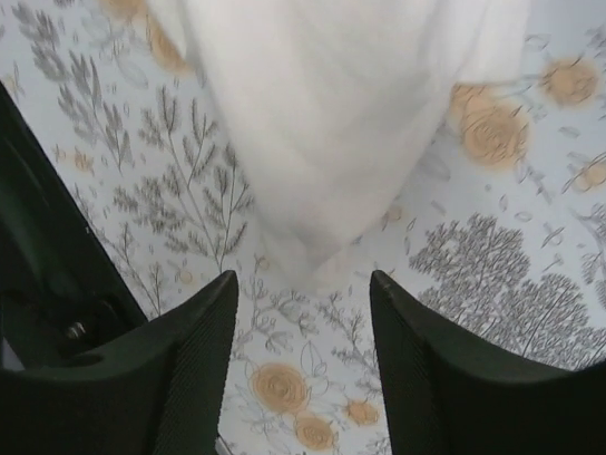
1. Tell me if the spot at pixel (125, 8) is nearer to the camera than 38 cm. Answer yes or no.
yes
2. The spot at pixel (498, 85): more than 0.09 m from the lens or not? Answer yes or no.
yes
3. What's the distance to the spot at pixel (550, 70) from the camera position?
about 20 cm
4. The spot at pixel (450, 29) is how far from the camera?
about 18 cm
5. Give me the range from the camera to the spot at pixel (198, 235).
about 27 cm
